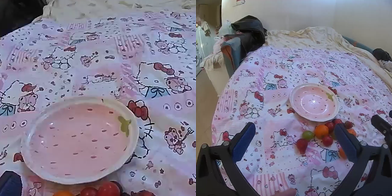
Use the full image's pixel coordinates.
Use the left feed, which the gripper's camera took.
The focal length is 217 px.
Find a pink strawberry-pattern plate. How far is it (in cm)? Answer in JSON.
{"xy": [36, 158], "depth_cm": 33.3}
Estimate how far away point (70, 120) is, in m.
0.414
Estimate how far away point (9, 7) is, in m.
0.950
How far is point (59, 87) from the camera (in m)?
0.484
